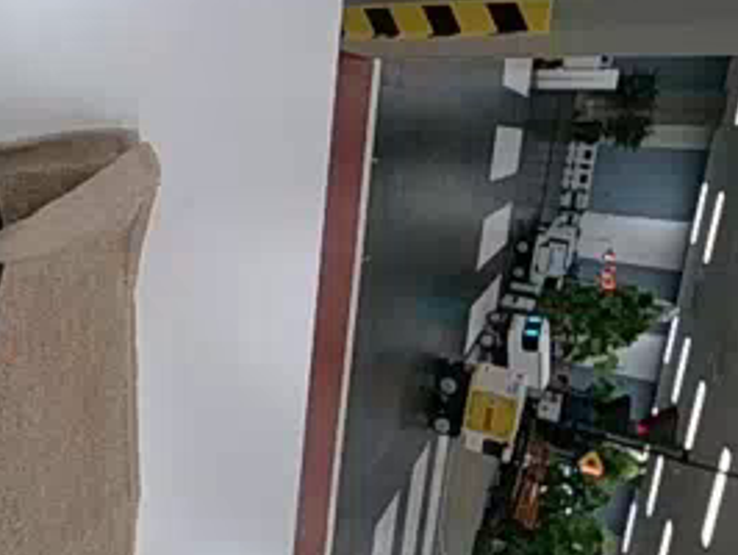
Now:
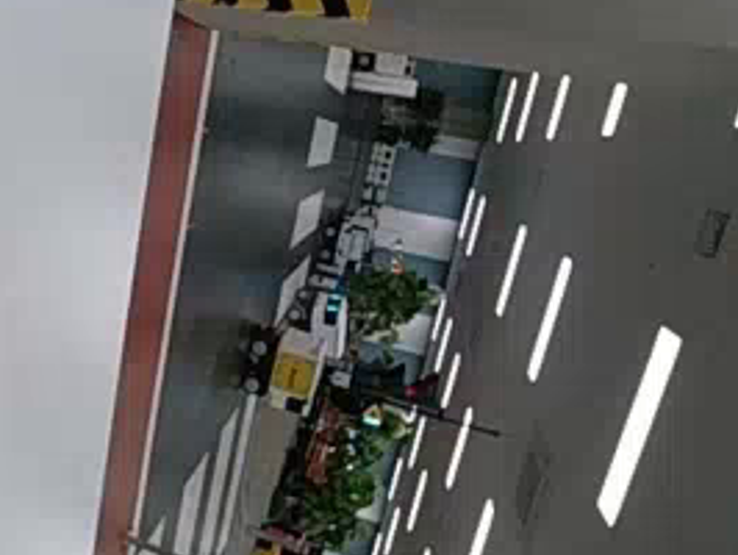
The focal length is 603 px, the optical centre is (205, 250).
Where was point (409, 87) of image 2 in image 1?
[608, 78]
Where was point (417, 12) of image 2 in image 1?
[611, 14]
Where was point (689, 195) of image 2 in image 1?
out of view
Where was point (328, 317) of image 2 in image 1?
[528, 342]
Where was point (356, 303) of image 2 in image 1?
[561, 325]
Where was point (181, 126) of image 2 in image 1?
[349, 160]
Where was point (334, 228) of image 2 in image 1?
[527, 243]
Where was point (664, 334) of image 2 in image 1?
out of view
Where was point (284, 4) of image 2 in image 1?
[450, 27]
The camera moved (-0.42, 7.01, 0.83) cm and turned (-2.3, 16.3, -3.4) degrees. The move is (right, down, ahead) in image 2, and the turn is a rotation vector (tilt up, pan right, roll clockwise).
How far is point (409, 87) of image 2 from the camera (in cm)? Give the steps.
Same point in image 1: (608, 78)
Lens distortion: small
Without the rotation = (608, 78) rotated by (2.3, -16.3, 3.4) degrees = (406, 93)
Shift in y = 93 - 87 = 6 px, too small to triangulate
Depth ~ 866.7 cm
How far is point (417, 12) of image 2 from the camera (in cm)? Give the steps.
Same point in image 1: (611, 14)
Lens distortion: small
Without the rotation = (611, 14) rotated by (2.3, -16.3, 3.4) degrees = (412, 36)
Shift in y = 36 - 12 = 24 px
Pixels from centre = 36 - 250 = -214 px
Depth = (focal length * move down - pixels from centre * move ahead) / shift = (603 * 7.01 - (-214) * 0.83) / 24 = (4227.03 - (-177.62)) / 24 = 4404.65 / 24 = 183.5 cm
